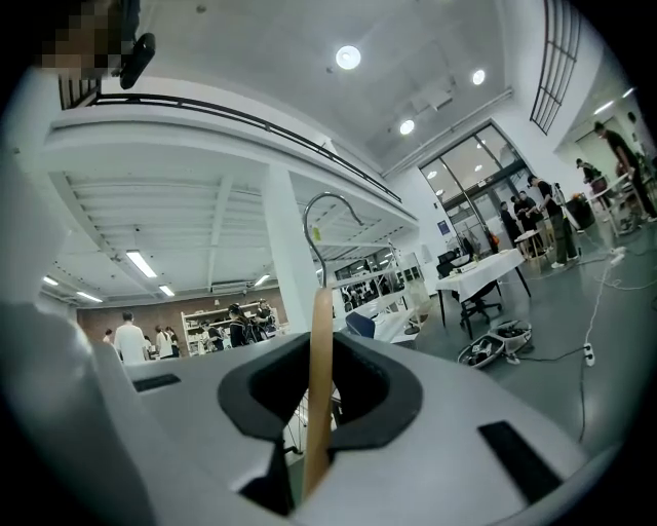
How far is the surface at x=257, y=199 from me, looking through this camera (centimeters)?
209.8 cm.
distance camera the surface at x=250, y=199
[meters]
Roughly 2.052 m.
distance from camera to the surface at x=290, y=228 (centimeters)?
Maybe 119.3 cm.
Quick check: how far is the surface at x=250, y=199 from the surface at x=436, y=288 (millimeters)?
3029 mm or so.
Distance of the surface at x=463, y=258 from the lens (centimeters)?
Its depth is about 181.2 cm.
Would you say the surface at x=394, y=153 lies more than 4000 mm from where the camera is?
yes
